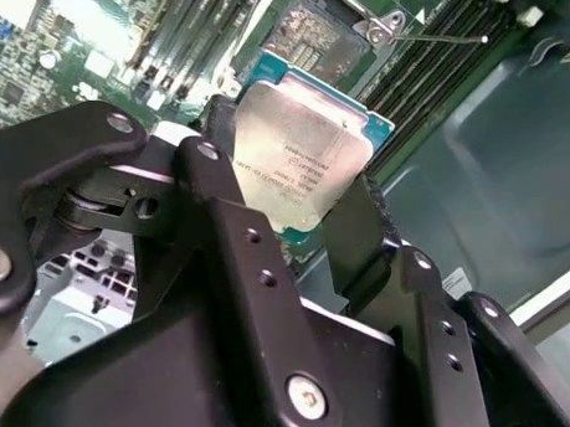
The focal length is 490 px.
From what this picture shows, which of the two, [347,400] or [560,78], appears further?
[560,78]

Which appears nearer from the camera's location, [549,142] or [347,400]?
[347,400]

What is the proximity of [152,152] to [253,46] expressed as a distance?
0.18m

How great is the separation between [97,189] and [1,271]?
4.0 cm

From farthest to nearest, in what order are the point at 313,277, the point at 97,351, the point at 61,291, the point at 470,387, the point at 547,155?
the point at 313,277 > the point at 61,291 > the point at 547,155 > the point at 470,387 > the point at 97,351

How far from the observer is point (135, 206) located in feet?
0.35

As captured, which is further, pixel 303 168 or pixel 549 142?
pixel 549 142

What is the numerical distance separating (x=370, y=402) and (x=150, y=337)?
37mm

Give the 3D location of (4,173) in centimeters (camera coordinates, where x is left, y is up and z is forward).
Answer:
(4.5, 0.6, 7.6)

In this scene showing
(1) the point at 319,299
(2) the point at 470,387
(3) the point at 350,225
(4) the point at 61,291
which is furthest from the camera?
(1) the point at 319,299

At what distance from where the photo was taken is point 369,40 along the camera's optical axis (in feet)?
0.88

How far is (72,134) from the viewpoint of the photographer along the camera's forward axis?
93mm

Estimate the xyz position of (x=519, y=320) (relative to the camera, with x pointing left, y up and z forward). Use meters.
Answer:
(-0.084, -0.038, 0.182)

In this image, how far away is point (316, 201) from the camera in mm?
160

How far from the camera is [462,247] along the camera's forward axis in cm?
23.7

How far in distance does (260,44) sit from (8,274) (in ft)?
0.76

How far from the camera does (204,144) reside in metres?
0.12

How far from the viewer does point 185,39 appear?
264 mm

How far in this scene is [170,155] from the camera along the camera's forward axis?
11.5 cm

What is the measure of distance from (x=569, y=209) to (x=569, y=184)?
0.49 inches

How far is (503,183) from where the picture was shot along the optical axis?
0.775 feet

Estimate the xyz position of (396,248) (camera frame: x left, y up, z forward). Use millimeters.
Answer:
(-29, -9, 132)

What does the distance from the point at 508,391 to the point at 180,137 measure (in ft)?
0.31
